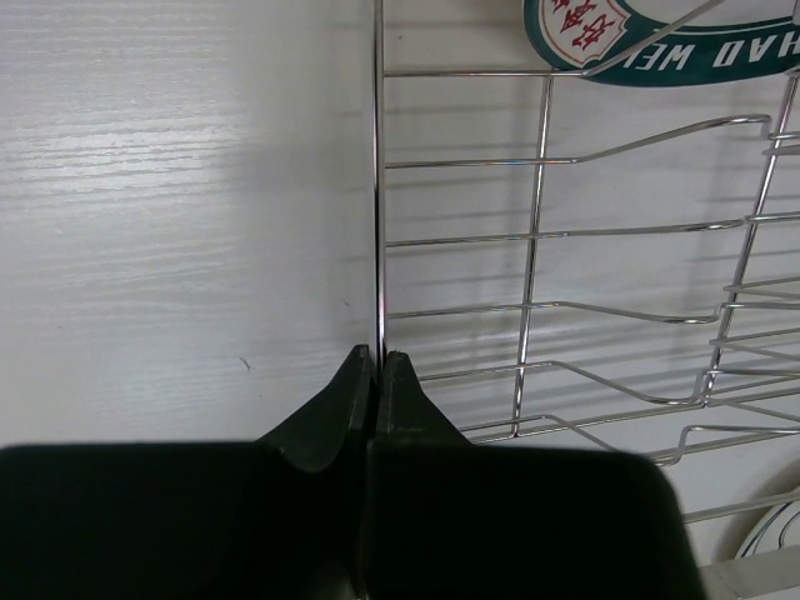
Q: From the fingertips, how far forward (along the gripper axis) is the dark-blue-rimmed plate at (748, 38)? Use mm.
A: Approximately 112 millimetres.
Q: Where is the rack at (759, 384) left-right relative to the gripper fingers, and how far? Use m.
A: 0.23 metres to the right.
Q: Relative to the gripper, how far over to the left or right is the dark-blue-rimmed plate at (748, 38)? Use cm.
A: 14 centimetres to the right.
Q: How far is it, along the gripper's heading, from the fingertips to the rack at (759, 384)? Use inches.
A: Approximately 3 inches.
